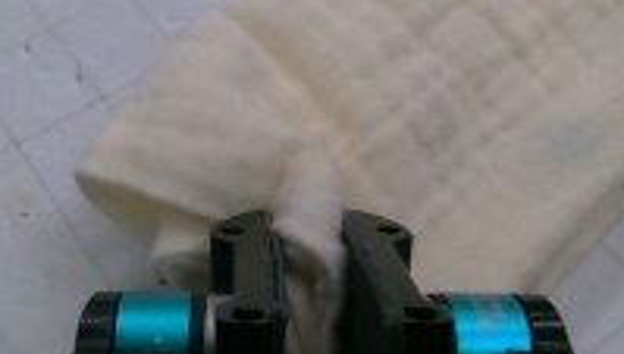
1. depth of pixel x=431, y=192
approximately 11.8cm
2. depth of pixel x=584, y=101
approximately 13.4cm
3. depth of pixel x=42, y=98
approximately 13.9cm
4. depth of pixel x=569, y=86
approximately 13.7cm
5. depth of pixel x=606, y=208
approximately 12.5cm
